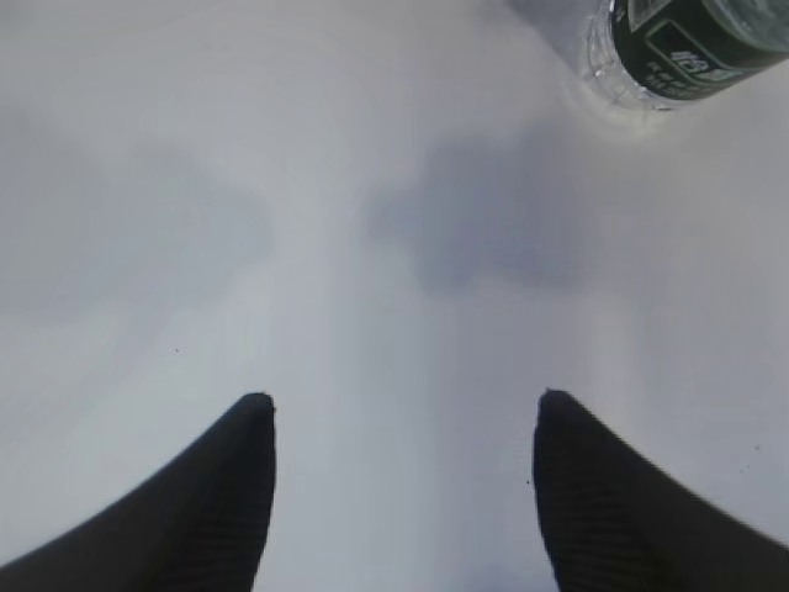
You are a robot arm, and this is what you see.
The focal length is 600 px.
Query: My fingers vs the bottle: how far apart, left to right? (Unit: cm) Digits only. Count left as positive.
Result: -9.1
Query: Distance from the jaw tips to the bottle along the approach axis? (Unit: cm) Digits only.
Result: 13.0
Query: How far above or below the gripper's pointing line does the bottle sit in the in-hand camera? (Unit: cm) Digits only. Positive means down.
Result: -6.8
